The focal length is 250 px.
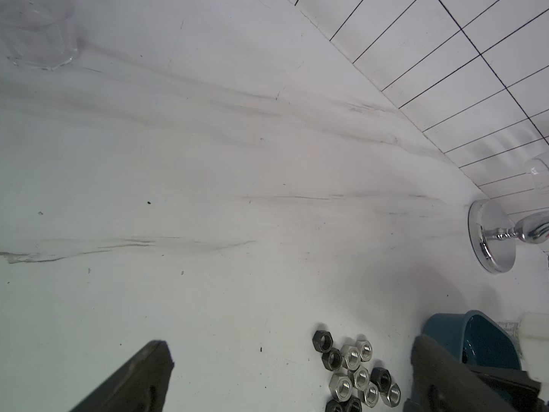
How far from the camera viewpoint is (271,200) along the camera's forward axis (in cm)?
31.1

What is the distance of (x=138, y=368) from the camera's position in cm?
8.1

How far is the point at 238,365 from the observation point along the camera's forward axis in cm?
25.6

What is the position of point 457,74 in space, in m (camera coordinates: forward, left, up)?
(0.414, -0.303, 0.204)

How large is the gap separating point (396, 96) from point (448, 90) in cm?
8.3

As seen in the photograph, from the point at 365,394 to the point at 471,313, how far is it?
0.616 feet

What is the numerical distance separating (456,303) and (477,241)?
0.136 meters

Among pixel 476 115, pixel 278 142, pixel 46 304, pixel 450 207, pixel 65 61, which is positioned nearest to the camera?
pixel 46 304

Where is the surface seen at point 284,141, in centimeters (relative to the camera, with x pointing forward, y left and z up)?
(33.8, -1.4, 8.0)

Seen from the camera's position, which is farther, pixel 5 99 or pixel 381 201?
pixel 381 201

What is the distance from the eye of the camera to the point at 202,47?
308 millimetres

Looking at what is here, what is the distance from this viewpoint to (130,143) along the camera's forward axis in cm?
24.9

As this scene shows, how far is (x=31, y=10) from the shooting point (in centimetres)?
18.7

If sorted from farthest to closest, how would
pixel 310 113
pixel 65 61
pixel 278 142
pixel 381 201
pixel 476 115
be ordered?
pixel 476 115 > pixel 381 201 > pixel 310 113 > pixel 278 142 > pixel 65 61

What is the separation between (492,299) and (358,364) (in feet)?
1.270

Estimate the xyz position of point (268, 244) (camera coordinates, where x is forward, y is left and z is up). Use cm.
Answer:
(29.8, 0.7, -4.2)

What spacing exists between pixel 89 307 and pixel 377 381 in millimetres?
327

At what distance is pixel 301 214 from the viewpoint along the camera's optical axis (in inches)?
12.95

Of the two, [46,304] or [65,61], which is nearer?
[46,304]

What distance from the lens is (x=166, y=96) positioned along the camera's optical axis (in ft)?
0.901

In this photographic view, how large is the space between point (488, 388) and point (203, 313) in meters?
0.228

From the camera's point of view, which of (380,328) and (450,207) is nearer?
(380,328)

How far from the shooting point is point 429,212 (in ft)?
1.519
